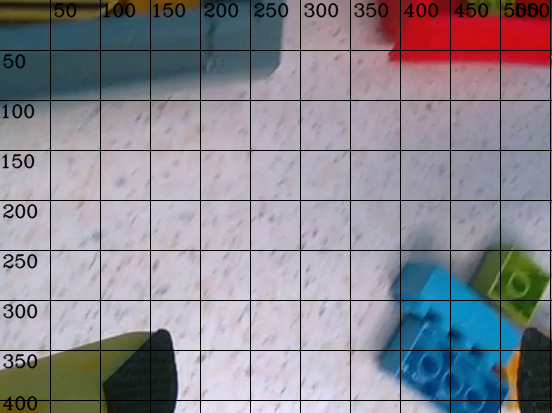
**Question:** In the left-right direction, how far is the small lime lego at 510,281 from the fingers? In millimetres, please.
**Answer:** 88 mm to the right

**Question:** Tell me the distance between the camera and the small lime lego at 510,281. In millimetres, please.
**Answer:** 316 mm

